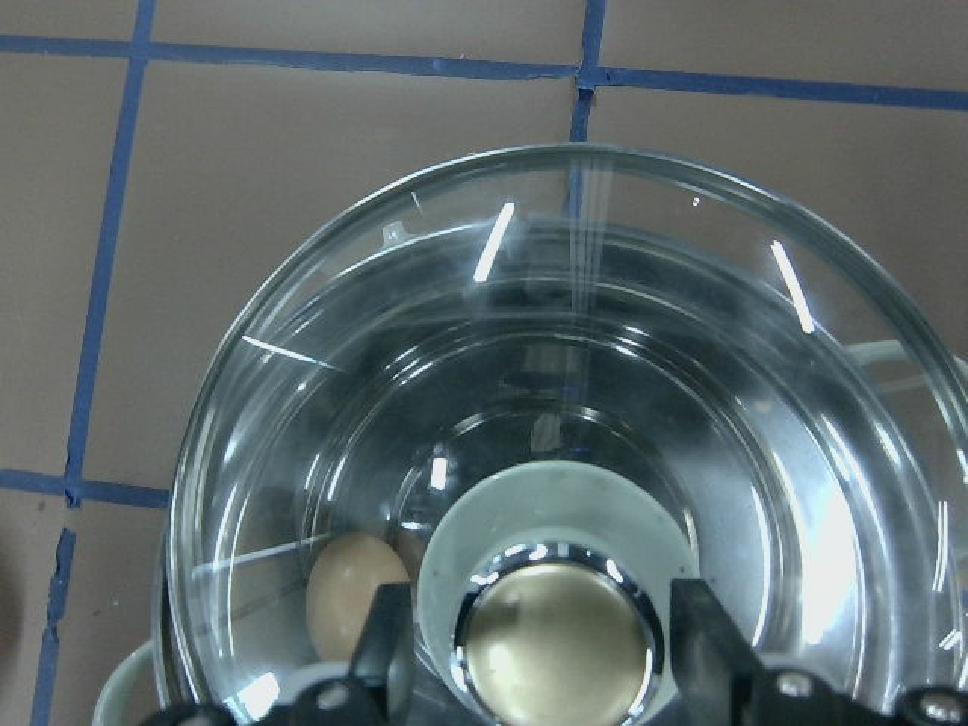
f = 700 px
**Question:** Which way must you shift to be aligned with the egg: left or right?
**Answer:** left

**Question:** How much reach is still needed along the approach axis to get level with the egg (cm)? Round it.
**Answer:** 10

